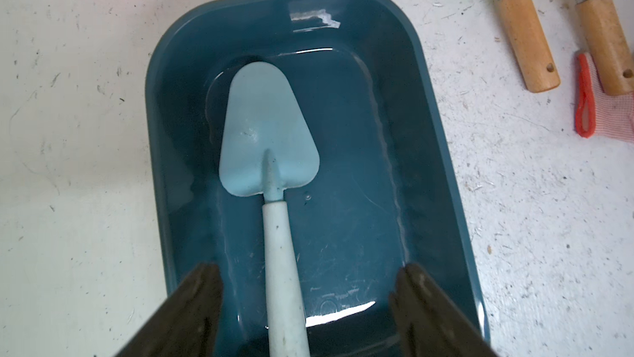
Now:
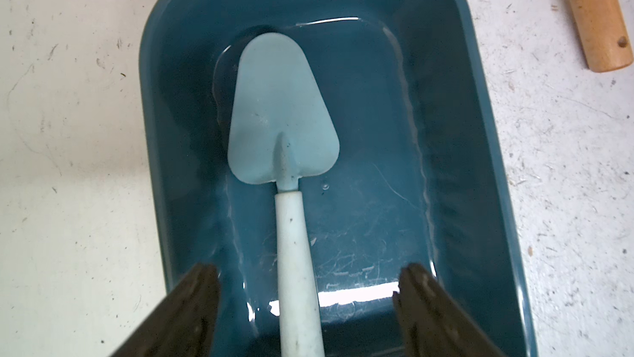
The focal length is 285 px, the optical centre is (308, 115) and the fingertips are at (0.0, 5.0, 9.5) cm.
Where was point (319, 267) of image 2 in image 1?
[303, 272]
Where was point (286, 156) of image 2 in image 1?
[272, 170]
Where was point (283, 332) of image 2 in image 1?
[271, 331]
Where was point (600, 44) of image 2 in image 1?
[534, 70]
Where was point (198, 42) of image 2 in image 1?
[194, 71]
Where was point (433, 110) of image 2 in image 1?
[398, 127]
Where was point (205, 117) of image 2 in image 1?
[199, 136]
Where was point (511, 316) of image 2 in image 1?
[470, 308]
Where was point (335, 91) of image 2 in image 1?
[315, 112]
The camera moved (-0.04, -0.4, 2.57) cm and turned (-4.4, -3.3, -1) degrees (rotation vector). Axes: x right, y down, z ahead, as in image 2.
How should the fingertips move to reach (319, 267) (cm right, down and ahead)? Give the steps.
In image 1: (303, 272)
Lens distortion: small
Corrected for the turn = (303, 272) rotated by (4.4, 3.3, 1) degrees = (317, 245)
Parallax in y = 245 − 267 = -22 px
Pixels from centre = 245 − 115 = 130 px
Depth = (focal length × move down − pixels from centre × move ahead) ÷ parallax = (285 × (-0.4) − 130 × 2.57) ÷ (-22) = (-114 − 334.1) ÷ (-22) = -448.1 ÷ (-22) = 20.4 cm
Right of the camera ≈ 0.8 cm
Down from the camera ≈ 10.1 cm
From the fingertips = (right, down, depth) − fingertips = (0.8, 10.1, 20.4) − (0.0, 5.0, 9.5) = (0.8, 5.1, 10.9) cm
Between the fingers? no
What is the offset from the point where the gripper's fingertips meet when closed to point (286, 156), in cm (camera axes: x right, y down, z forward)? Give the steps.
In image 1: (272, 170)
Lens distortion: small
Corrected for the turn = (272, 170) rotated by (4.4, 3.3, 1) degrees = (288, 147)
Parallax in y = 147 − 156 = -9 px, too small to triangulate
Depth by eye ≈ 18.8 cm
Right of the camera ≈ -1.5 cm
Down from the camera ≈ 2.5 cm
From the fingertips = (right, down, depth) − fingertips = (-1.5, 2.5, 18.8) − (0.0, 5.0, 9.5) = (-1.5, -2.5, 9.3) cm
Between the fingers? no
